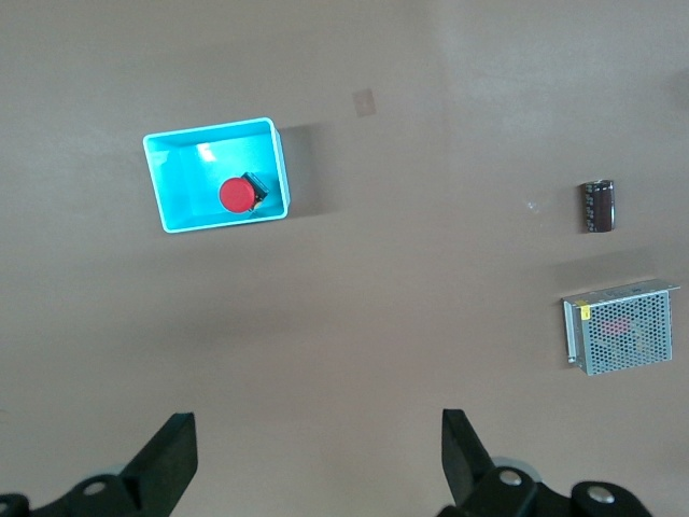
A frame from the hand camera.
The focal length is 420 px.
Measured from the camera, point 563,25 is 0.476m away.
Point 332,295 sits 0.557m from the camera.
For point 463,441 versus point 522,264, the deeper object is point 522,264.
